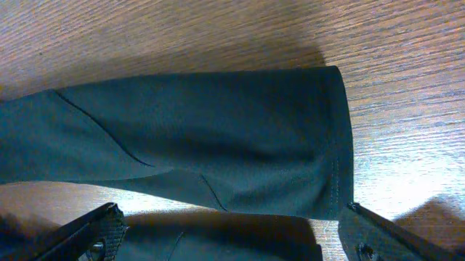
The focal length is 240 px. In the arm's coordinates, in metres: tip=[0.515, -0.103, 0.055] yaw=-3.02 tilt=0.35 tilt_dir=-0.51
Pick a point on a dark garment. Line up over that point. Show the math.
Dark garment: at (228, 141)
Going straight down, the gripper lands at: (253, 171)
Error right in the image ≈ -0.017 m
Error up in the image ≈ 0.015 m
Image right, in the arm's axes = (cos(yaw), sin(yaw)) = (cos(-3.02), sin(-3.02)) = (-0.993, -0.121)
Image up, in the arm's axes = (-sin(yaw), cos(yaw)) = (0.121, -0.993)
Move = error right · image right + error up · image up = -0.017 · (-0.993, -0.121) + 0.015 · (0.121, -0.993) = (0.019, -0.013) m
New position = tip + move = (0.515, -0.103) + (0.019, -0.013) = (0.534, -0.116) m
Distance to move = √(0.019² + (-0.013)²) = 0.023 m
Lined up before moving (within 0.02 m)? 0.023 ≥ 0.02, so no
